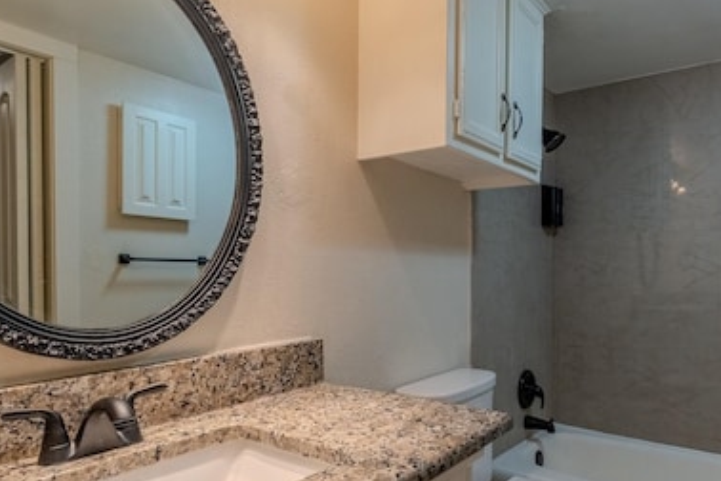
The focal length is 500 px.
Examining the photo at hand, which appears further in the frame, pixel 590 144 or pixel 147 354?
pixel 590 144

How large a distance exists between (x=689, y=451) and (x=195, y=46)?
2.46m

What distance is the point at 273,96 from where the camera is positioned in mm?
1320

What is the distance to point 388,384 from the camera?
5.09 feet

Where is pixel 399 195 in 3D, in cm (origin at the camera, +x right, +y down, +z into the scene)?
(14, -14, 164)

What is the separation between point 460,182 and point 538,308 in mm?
956

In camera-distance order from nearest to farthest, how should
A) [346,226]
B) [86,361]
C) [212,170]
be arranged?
[86,361]
[212,170]
[346,226]

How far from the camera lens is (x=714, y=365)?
2.02m

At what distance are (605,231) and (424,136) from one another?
4.99 feet

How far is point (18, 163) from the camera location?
928mm

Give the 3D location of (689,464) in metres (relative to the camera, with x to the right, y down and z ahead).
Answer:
(1.49, 1.02, 1.96)

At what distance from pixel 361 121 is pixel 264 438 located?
93 cm

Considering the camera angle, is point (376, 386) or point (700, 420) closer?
point (376, 386)

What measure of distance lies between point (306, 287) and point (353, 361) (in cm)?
28

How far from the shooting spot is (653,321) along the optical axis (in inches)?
87.2

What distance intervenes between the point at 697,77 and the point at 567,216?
852 mm

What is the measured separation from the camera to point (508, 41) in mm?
1555

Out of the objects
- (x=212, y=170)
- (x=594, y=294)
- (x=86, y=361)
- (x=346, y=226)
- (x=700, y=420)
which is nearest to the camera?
(x=86, y=361)

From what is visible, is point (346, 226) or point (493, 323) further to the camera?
point (493, 323)

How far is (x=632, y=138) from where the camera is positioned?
237 cm

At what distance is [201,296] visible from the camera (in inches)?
43.6

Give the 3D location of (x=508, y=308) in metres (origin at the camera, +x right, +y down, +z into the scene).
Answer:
(0.68, 0.31, 2.18)

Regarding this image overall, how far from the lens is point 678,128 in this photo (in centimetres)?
222
